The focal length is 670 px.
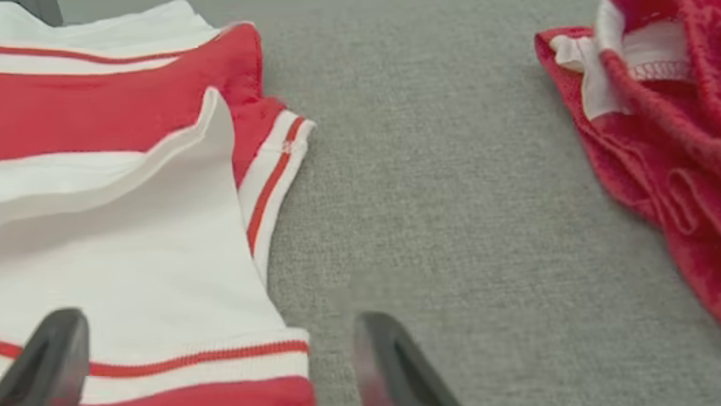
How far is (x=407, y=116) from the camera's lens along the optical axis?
25.9 centimetres

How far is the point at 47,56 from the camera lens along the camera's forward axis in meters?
0.27

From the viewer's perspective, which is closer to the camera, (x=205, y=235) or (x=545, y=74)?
(x=205, y=235)

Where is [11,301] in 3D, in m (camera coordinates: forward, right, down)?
(0.168, -0.094, 0.026)

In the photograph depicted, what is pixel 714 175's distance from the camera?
20.4cm

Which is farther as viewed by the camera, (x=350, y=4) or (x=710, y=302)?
(x=350, y=4)

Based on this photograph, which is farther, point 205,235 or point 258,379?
point 205,235

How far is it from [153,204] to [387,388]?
126 millimetres

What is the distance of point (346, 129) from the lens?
252 mm

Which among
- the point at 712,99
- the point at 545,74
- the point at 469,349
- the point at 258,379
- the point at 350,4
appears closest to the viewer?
the point at 258,379

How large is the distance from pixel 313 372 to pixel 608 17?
6.11 inches

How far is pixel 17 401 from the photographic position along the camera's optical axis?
0.257 feet

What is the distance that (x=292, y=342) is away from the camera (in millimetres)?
158

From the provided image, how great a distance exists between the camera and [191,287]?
0.18 m

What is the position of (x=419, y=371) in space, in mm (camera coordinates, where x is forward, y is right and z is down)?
(93, 8, 22)

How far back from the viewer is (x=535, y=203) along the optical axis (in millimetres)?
225

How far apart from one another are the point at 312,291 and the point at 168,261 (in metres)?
0.04

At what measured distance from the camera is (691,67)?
0.825ft

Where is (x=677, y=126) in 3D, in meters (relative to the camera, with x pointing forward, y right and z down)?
(0.207, 0.082, -0.019)

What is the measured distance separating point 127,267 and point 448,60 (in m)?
0.17

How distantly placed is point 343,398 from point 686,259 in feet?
0.33

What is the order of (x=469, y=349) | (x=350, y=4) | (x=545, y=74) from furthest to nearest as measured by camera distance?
1. (x=350, y=4)
2. (x=545, y=74)
3. (x=469, y=349)
